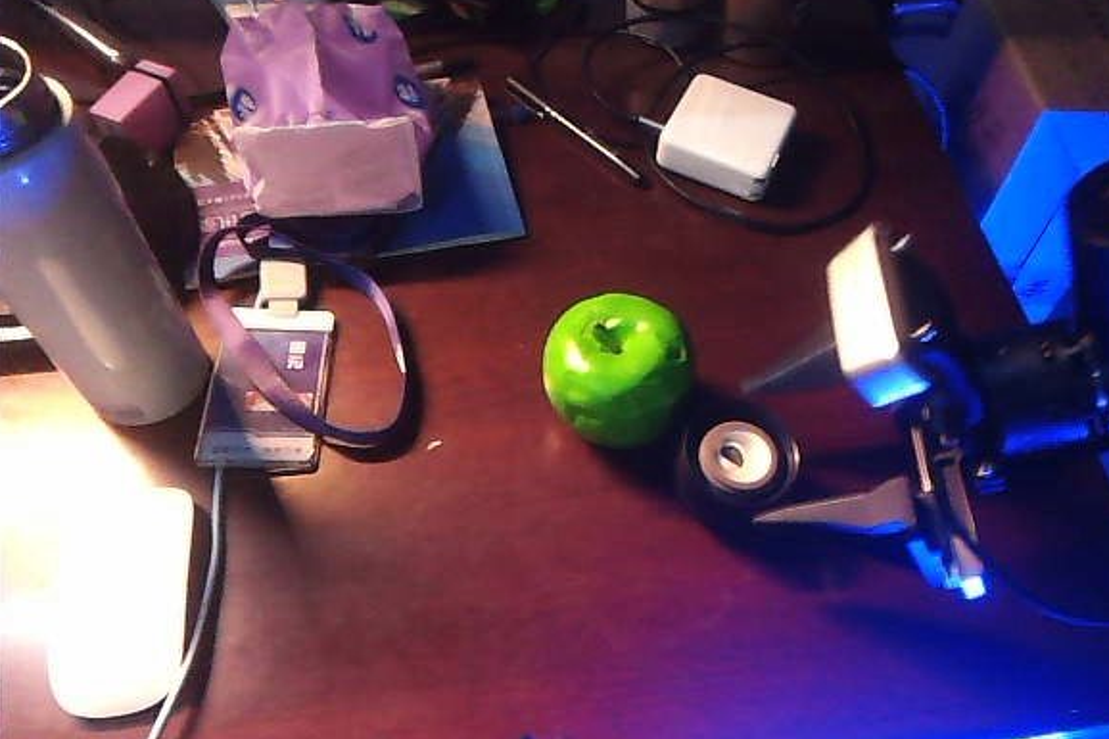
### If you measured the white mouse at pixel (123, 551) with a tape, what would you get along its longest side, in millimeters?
111

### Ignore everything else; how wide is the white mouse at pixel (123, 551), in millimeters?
65

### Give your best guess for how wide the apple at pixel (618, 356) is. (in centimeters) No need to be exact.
8

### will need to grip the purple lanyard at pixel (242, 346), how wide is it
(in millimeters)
92

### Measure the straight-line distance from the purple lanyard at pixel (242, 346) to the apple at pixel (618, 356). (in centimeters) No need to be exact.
22

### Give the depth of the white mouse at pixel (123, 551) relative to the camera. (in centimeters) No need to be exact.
42

